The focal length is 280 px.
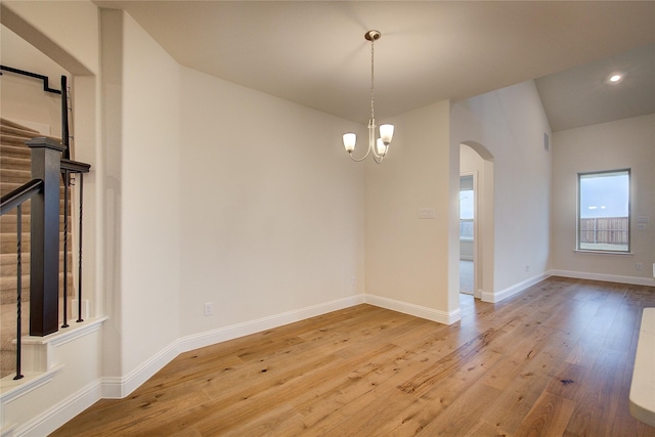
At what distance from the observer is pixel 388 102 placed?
3.44 metres

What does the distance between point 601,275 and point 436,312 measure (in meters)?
4.94

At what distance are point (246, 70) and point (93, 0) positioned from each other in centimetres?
113

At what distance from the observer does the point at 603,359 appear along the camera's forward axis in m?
2.51

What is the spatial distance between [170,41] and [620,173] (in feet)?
26.2

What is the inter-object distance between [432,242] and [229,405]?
2683 millimetres

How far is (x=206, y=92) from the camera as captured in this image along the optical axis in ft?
9.02

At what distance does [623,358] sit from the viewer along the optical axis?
2.51m

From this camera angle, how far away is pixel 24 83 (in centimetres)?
348

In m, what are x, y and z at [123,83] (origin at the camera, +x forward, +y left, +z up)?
(1.99, 1.43, 0.95)

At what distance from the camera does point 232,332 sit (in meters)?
2.90

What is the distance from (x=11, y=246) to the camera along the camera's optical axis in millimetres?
2650

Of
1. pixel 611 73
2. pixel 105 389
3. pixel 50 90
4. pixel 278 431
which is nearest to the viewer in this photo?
pixel 278 431

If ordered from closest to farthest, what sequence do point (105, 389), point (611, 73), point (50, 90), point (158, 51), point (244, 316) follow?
point (105, 389) → point (158, 51) → point (244, 316) → point (50, 90) → point (611, 73)

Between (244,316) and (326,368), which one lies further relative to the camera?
(244,316)

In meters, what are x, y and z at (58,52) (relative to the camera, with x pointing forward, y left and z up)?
(1.72, 1.63, 1.01)

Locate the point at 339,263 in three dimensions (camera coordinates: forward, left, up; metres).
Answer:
(3.91, -0.16, -0.62)

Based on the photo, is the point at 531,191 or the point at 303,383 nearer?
the point at 303,383

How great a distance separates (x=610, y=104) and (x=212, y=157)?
23.9 feet

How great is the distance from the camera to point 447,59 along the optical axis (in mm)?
2508

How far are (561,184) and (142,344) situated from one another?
803 cm

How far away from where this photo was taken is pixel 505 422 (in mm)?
1724
